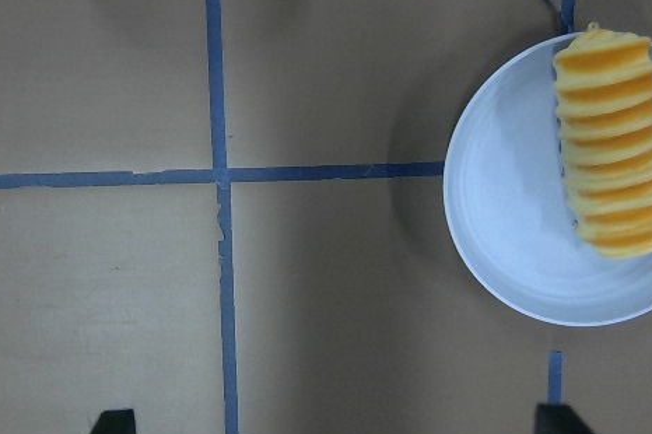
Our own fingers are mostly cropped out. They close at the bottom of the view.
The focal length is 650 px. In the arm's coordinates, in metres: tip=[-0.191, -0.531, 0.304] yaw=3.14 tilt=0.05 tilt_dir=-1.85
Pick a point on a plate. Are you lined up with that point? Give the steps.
Plate: at (508, 216)
Where the gripper would land: (296, 238)
Offset right in the image: about 0.152 m
Offset up in the image: about 0.013 m
Image right, in the arm's axes = (cos(yaw), sin(yaw)) = (cos(3.14), sin(3.14)) = (-1.000, 0.002)
Image up, in the arm's axes = (-sin(yaw), cos(yaw)) = (-0.002, -1.000)
Move = offset right * image right + offset up * image up = 0.152 * (-1.000, 0.002) + 0.013 * (-0.002, -1.000) = (-0.152, -0.013) m
New position = tip + move = (-0.191, -0.531) + (-0.152, -0.013) = (-0.343, -0.544) m
Length of the move = sqrt((-0.152)^2 + (-0.013)^2) = 0.153 m
Lined up (within 0.02 m)? 0.153 >= 0.02, so no
